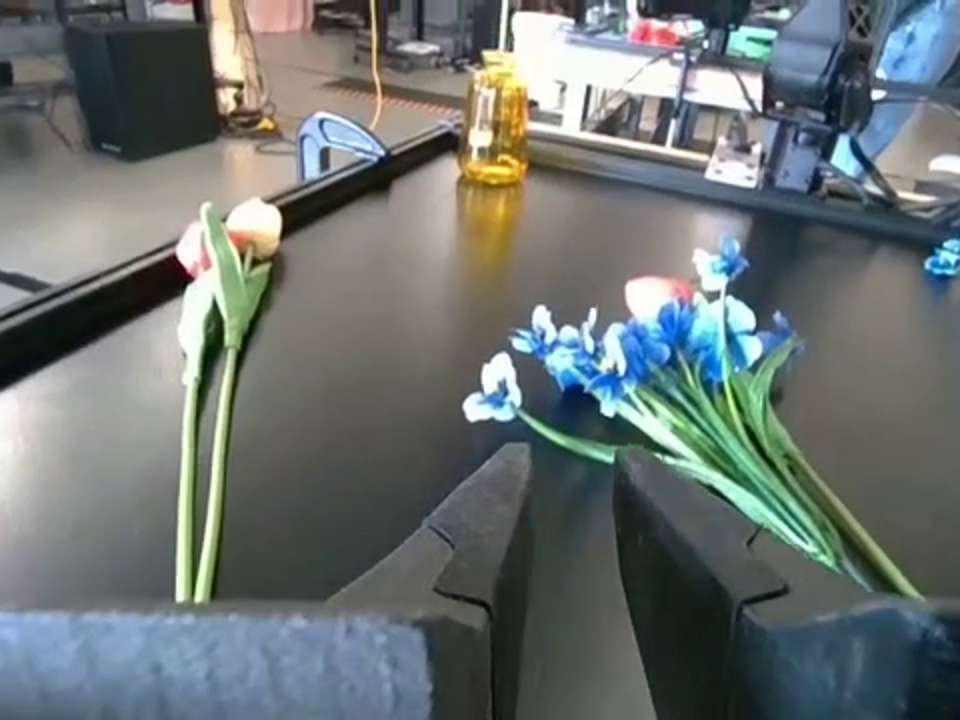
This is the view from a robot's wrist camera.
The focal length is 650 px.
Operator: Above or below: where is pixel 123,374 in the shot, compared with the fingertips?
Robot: In the shot, pixel 123,374 is above the fingertips.
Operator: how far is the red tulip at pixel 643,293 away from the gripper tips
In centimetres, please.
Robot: 29.4 cm.
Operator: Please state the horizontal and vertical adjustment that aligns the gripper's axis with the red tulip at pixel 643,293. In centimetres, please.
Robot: It's 6.2 cm right and 3.6 cm down.
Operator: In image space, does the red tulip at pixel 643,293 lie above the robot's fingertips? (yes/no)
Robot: Yes.
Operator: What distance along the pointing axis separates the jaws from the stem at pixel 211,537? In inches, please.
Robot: The stem at pixel 211,537 is 4.0 in ahead.
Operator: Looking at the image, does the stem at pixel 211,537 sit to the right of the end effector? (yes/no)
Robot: No.
